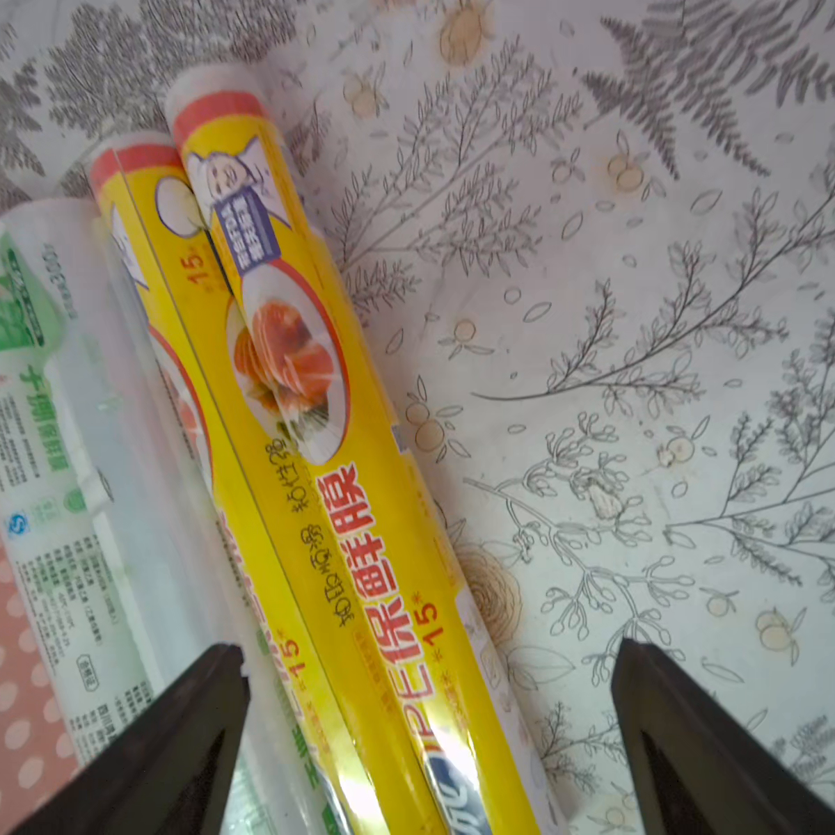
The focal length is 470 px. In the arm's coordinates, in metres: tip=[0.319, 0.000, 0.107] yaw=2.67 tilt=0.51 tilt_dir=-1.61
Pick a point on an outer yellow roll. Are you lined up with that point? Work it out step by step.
Outer yellow roll: pixel (469, 737)
Going straight down, the gripper lands at: (485, 542)
Offset right in the image ~ -0.001 m
Offset up in the image ~ -0.053 m
Image right, in the arm's axes = (cos(yaw), sin(yaw)) = (cos(2.67), sin(2.67)) = (-0.891, 0.454)
Image up, in the arm's axes = (-sin(yaw), cos(yaw)) = (-0.454, -0.891)
Move = offset right * image right + offset up * image up = -0.001 * (-0.891, 0.454) + (-0.053) * (-0.454, -0.891) = (0.025, 0.047) m
New position = tip + move = (0.319, 0.000) + (0.025, 0.047) = (0.344, 0.047) m
Length of the move = sqrt(0.025**2 + 0.047**2) = 0.053 m
Lined up (within 0.02 m)? 0.053 >= 0.02, so no
